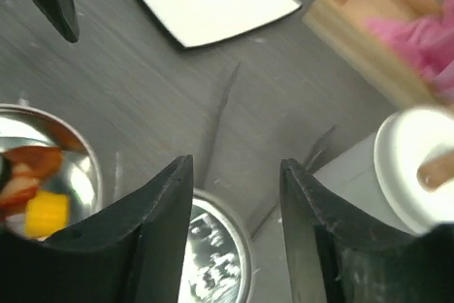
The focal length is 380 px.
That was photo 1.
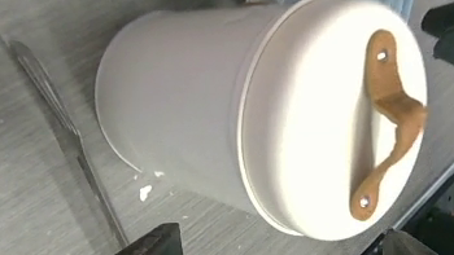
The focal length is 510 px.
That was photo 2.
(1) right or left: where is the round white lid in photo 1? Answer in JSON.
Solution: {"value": "right"}
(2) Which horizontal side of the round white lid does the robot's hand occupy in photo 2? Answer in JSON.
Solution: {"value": "left"}
